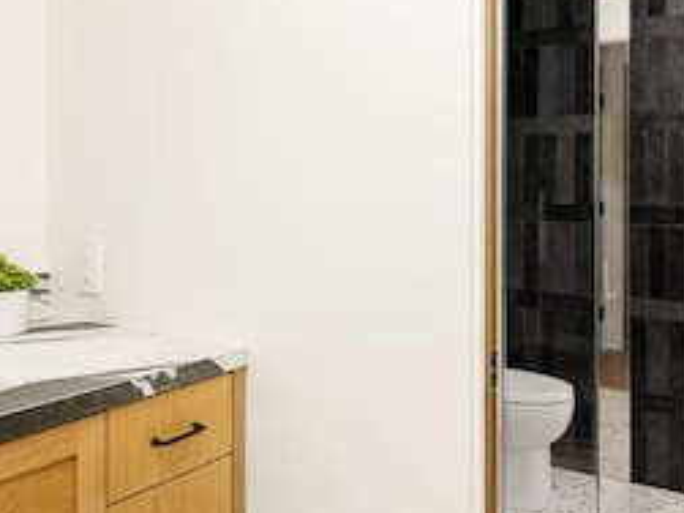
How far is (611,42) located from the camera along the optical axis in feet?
8.41

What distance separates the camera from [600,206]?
8.03 ft

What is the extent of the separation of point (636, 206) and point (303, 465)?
2095 millimetres

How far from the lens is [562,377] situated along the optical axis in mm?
2562

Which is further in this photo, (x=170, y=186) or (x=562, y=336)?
(x=562, y=336)

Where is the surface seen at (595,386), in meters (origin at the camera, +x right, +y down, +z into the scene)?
(0.84, 0.42, 2.57)

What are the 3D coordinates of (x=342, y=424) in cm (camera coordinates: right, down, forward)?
(1, 32, 156)

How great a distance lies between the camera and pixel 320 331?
1.57 m

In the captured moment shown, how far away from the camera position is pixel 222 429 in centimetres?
163

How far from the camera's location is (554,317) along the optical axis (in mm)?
2554

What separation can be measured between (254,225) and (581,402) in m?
1.44

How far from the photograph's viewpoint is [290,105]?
1567 mm

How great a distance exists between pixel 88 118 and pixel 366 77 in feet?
2.59

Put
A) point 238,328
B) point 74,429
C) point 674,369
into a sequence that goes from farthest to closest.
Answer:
1. point 674,369
2. point 238,328
3. point 74,429

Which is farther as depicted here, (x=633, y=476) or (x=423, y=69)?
(x=633, y=476)

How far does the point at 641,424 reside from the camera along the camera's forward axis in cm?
318

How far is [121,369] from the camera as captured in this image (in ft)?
4.84

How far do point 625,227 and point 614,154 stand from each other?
503mm

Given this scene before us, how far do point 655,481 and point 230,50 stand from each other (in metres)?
2.53

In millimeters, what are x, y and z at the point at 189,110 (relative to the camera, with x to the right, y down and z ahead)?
(-327, -322, 1716)

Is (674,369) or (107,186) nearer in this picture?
(107,186)

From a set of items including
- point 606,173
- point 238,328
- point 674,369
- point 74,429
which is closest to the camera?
point 74,429

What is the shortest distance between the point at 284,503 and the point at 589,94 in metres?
1.53
